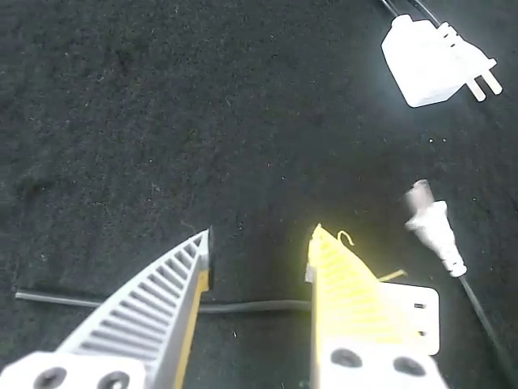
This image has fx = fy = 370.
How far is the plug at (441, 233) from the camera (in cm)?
19.1
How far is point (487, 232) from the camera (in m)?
0.206
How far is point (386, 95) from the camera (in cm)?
22.4
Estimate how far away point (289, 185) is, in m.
0.196
